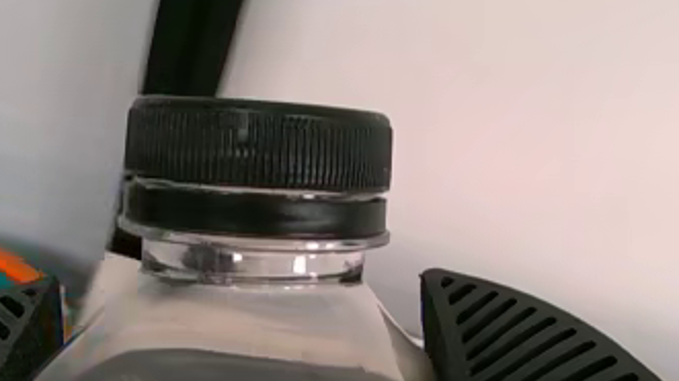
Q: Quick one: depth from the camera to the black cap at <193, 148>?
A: Approx. 10.2 centimeters
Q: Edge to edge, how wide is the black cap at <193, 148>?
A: Approx. 1.7 centimeters
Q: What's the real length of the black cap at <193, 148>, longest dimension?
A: Approx. 3.6 centimeters
